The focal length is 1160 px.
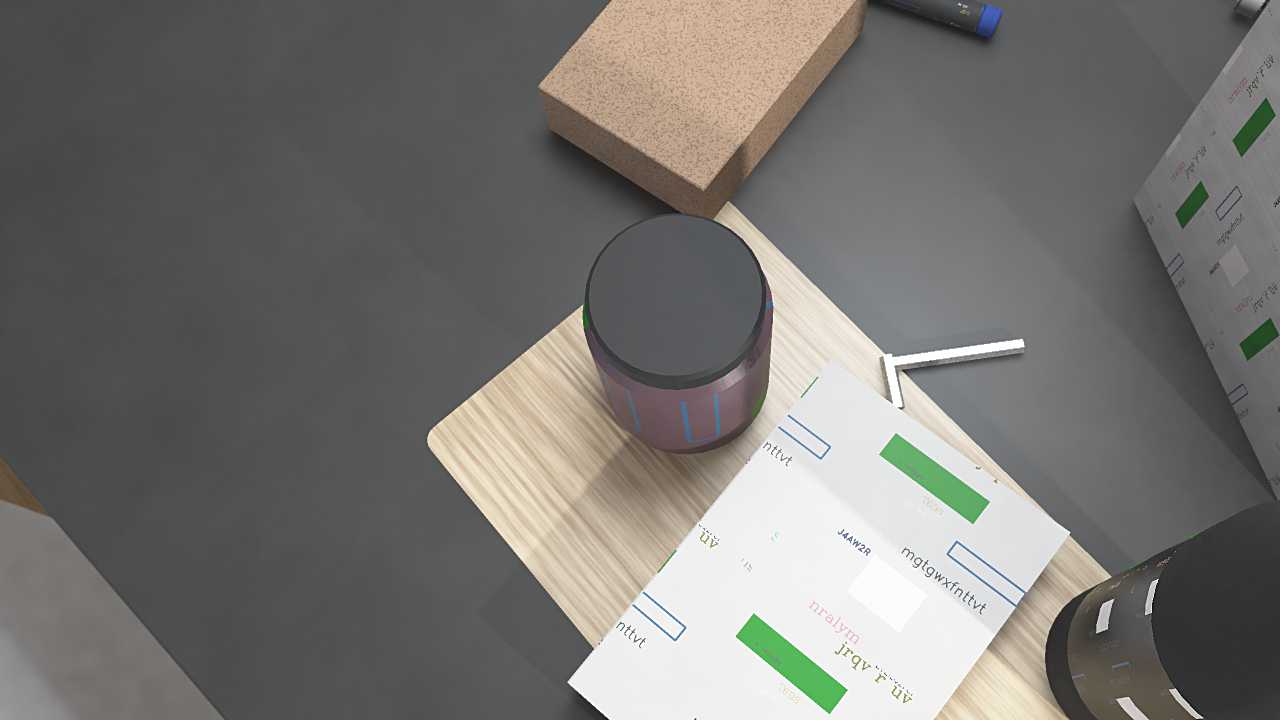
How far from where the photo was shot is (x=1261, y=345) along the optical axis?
530 millimetres

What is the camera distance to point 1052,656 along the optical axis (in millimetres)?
527

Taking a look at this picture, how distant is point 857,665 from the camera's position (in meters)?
0.514

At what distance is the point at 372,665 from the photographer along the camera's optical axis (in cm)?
56.6

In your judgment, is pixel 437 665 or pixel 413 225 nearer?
pixel 437 665

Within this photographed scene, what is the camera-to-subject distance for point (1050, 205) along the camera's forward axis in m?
0.616

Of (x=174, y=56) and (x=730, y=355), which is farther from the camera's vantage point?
(x=174, y=56)

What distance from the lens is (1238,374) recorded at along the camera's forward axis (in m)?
0.558

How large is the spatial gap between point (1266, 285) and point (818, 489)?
8.51 inches

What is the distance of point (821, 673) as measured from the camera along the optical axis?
51.4 centimetres

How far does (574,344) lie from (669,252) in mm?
128

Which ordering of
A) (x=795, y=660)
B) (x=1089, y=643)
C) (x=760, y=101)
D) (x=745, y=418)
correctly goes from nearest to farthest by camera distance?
(x=1089, y=643), (x=795, y=660), (x=745, y=418), (x=760, y=101)

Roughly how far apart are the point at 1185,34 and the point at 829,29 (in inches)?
8.06

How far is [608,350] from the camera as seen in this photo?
1.599 feet

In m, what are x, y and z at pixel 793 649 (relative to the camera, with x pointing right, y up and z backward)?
(0.068, -0.129, -0.519)

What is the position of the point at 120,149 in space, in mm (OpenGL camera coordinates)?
(-302, 122, -676)

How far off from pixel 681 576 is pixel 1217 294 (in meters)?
0.289
